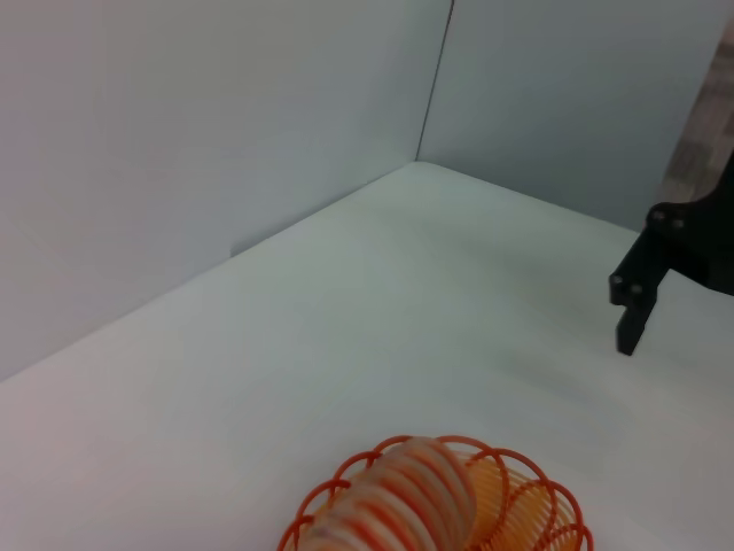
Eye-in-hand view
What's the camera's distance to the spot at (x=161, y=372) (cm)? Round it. 47 centimeters
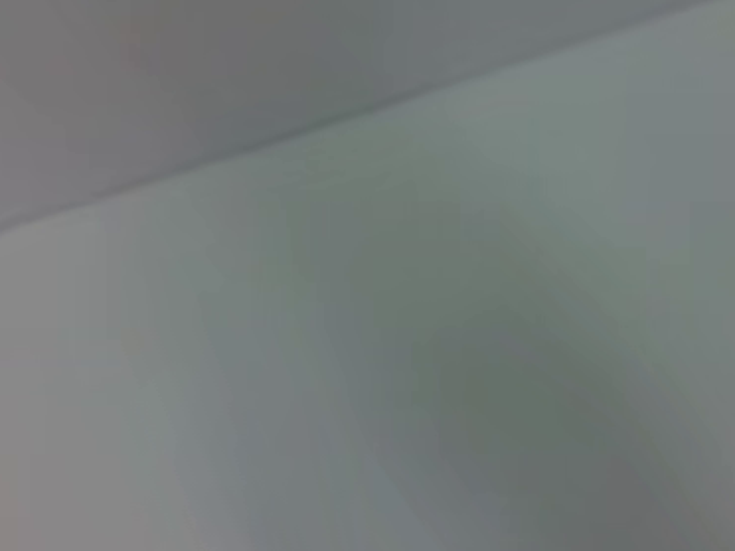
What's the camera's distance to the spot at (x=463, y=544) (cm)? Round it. 32 centimeters
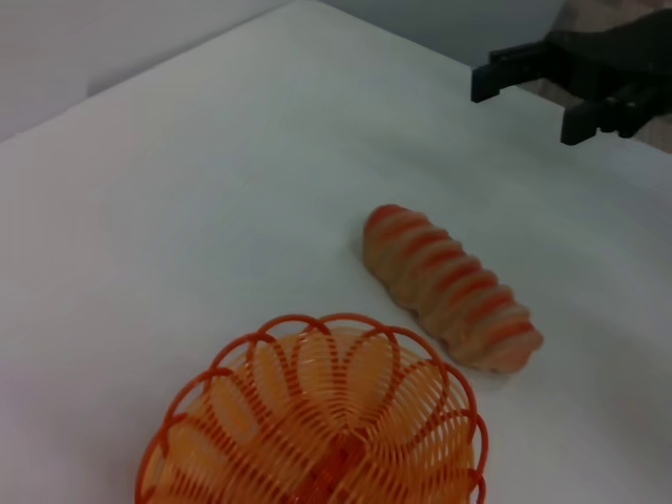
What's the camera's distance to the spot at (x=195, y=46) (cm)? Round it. 61 centimeters
